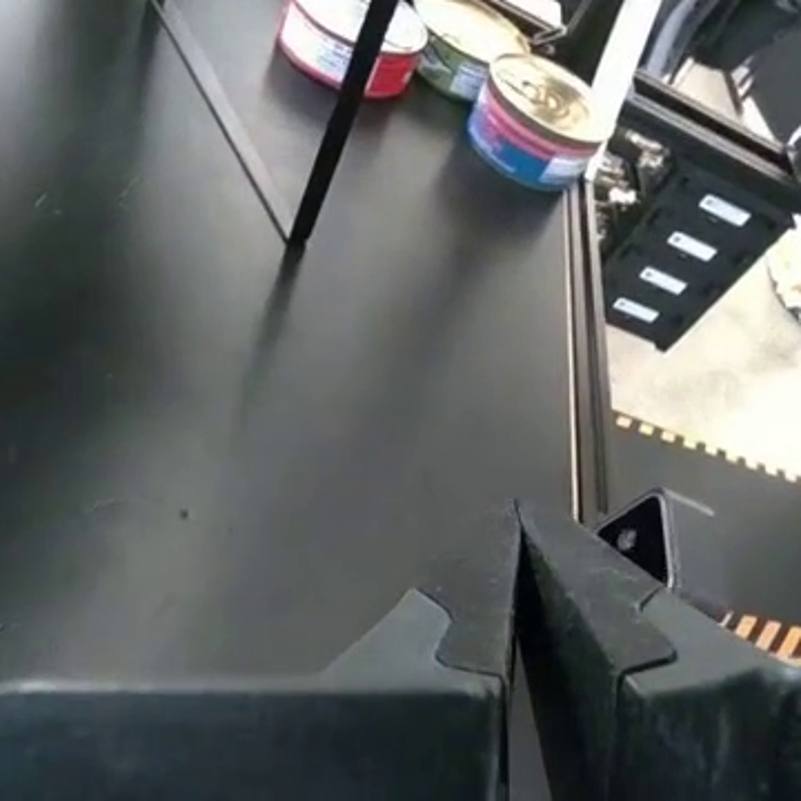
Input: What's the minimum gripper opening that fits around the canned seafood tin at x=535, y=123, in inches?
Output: about 3.1 in
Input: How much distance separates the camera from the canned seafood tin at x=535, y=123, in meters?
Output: about 0.421 m
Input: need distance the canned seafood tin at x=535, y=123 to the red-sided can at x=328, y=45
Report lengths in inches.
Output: about 4.9 in
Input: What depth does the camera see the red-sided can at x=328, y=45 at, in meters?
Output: about 0.405 m
